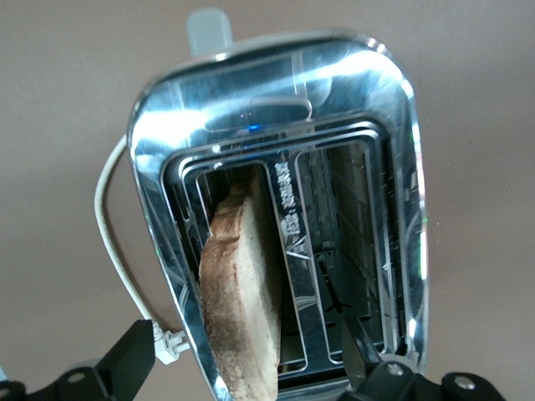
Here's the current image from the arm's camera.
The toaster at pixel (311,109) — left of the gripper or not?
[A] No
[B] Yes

A

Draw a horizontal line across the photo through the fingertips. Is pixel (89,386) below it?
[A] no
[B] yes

B

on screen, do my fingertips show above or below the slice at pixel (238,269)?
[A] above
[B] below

B

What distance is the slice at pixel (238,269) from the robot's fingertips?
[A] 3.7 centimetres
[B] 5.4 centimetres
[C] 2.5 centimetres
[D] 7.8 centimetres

A

